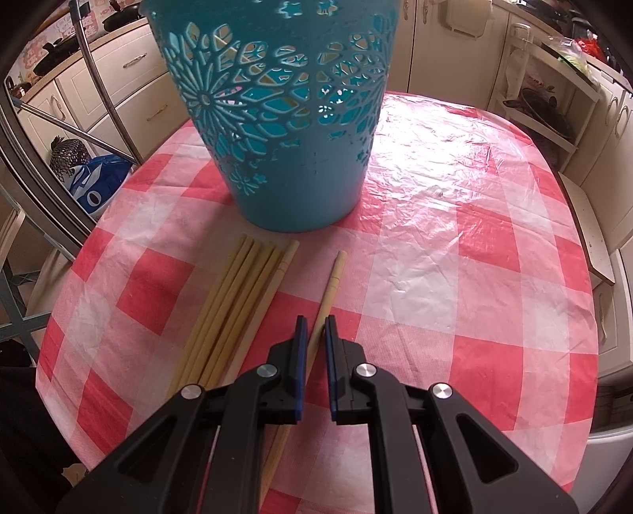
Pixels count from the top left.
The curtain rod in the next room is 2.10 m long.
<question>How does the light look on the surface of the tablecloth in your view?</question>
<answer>Bright light reflects off the shiny tablecloth, leaving pale glare toward its far side.</answer>
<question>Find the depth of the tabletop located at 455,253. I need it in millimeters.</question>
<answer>About 144 mm from the camera.</answer>
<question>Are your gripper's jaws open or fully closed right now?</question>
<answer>They are slightly open, with a gap between the tips.</answer>
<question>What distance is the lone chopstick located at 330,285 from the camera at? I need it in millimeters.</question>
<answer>Maybe 139 mm.</answer>
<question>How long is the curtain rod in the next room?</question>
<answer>The curtain rod is 2.10 m long.</answer>
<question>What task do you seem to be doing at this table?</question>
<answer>Picking up thin wooden sticks</answer>
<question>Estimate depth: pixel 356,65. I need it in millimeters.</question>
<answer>The camera is 68 mm from pixel 356,65.</answer>
